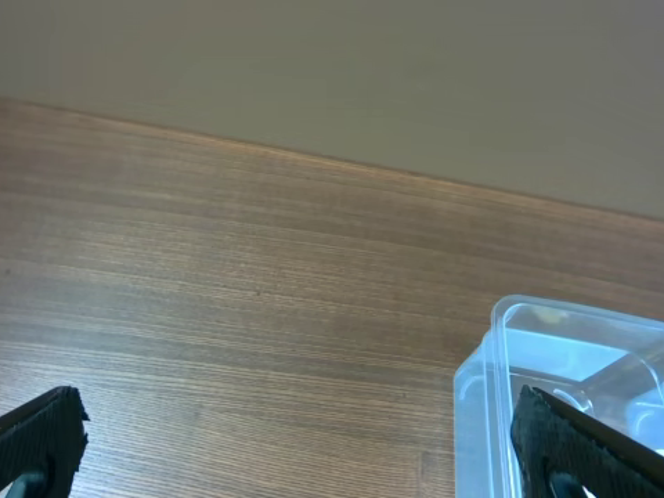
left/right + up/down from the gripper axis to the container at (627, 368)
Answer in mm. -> You'd move 236 millimetres right and 146 millimetres down.
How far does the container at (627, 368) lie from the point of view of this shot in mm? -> About 321 millimetres.
